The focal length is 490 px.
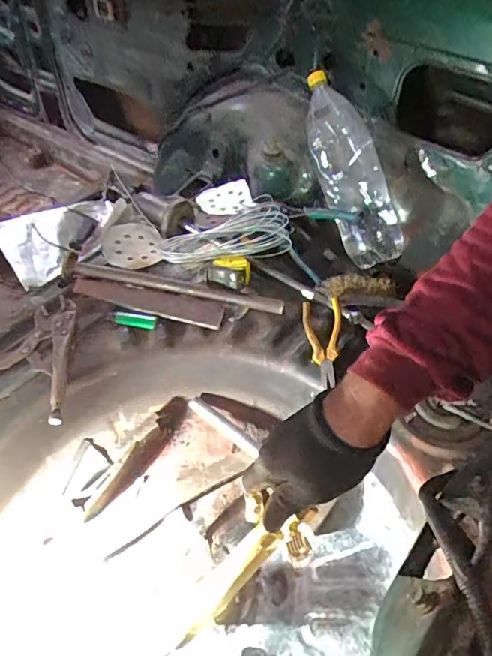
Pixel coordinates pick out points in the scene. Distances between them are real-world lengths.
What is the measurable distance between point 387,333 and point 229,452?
482mm

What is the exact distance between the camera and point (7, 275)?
1291 millimetres

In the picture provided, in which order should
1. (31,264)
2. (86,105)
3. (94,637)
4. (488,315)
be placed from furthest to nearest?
(86,105), (31,264), (94,637), (488,315)

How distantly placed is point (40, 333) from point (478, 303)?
0.63 meters

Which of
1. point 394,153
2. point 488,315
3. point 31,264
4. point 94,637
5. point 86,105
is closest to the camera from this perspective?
point 488,315

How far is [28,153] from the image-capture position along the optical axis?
6.273 feet

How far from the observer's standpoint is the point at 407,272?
0.87 metres

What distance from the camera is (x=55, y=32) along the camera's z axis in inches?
63.04

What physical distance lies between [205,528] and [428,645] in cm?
43.7

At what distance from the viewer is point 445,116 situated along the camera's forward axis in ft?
2.82

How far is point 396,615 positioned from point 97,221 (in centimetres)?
130.9

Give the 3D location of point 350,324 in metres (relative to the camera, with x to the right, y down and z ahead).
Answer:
(0.168, -0.005, 0.780)

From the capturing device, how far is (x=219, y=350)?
773 mm

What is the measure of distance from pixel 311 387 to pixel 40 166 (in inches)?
62.95

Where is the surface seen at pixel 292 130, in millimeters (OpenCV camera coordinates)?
(84, -356, 874)

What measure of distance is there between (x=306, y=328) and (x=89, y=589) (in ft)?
1.58

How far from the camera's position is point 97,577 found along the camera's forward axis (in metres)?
0.67

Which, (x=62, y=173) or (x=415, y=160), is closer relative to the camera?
(x=415, y=160)

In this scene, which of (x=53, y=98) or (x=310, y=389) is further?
(x=53, y=98)

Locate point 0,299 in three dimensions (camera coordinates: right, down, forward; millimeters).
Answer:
(-556, -64, 1099)

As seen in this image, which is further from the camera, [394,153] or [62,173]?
[62,173]

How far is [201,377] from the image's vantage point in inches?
31.29

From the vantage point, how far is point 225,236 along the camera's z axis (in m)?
0.85
